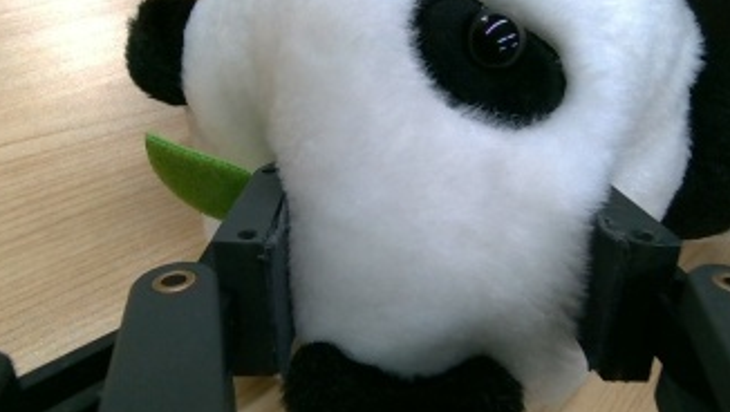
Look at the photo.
<question>Is the worktop at pixel (12, 146) nearer to the point the photo was taken from than point (587, 92)? (yes/no)</question>
<answer>No</answer>
<question>Where along the depth axis is point (605, 137), counting from the camera? I need it in m.</question>
<answer>0.079 m</answer>
<question>Point (587, 92) and the worktop at pixel (12, 146): distance? I need it in m.</question>
<answer>0.163 m</answer>
<question>What's the depth to point (366, 115)? I need it in m.</question>
<answer>0.084 m</answer>
<question>Which object, point (596, 392) or point (487, 50), has more distance to the camera?</question>
<answer>Point (596, 392)</answer>
<question>distance camera point (337, 195)
I need it in m.</question>
<answer>0.076 m</answer>
<question>i need the depth for point (558, 191)
I need it in m.</question>
<answer>0.073 m</answer>
